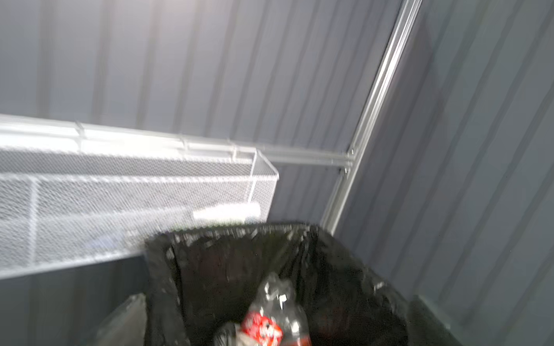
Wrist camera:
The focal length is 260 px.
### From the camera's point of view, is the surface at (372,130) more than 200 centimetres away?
no

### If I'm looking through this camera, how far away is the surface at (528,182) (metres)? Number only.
0.522

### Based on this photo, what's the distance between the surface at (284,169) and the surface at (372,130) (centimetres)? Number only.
30.2

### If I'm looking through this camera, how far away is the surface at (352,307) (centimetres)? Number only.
41.5

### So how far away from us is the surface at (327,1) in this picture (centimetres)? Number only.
52.1

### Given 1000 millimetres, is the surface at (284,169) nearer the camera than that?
yes

